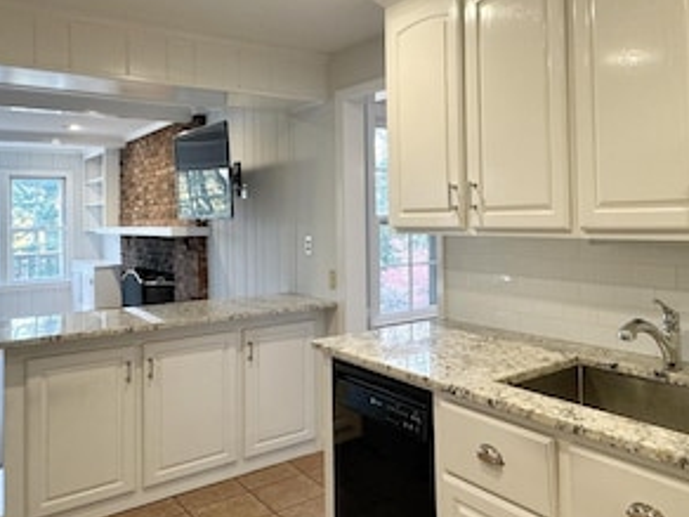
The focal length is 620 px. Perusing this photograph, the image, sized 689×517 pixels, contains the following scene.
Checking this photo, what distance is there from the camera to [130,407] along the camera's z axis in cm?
333

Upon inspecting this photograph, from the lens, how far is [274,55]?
342cm

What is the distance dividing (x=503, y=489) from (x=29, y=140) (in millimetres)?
7019

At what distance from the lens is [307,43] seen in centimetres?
338

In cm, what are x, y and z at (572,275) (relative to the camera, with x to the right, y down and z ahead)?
(87, 6, 221)

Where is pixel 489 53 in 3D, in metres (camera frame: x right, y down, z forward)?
(0.51, -0.71, 2.02)

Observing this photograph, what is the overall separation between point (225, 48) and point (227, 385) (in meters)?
1.78

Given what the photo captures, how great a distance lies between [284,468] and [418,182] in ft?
6.66

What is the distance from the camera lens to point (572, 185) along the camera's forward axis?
5.88ft

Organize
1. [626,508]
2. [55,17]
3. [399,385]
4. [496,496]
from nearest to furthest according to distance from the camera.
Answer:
1. [626,508]
2. [496,496]
3. [399,385]
4. [55,17]

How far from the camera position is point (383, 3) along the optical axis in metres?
2.56

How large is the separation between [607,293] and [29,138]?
6742 millimetres

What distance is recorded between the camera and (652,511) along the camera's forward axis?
4.11ft

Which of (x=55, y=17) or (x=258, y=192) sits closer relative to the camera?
(x=55, y=17)

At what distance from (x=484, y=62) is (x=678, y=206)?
87cm

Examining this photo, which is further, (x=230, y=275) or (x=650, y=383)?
(x=230, y=275)

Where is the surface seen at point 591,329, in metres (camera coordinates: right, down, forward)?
(0.90, 0.25, 2.13)

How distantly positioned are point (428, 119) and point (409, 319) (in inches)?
69.1

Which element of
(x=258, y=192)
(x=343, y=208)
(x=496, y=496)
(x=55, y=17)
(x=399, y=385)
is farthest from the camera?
(x=258, y=192)

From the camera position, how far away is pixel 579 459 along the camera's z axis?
1424 millimetres

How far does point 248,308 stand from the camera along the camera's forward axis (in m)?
3.66

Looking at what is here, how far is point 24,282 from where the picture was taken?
8.61m

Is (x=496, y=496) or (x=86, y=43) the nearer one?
(x=496, y=496)
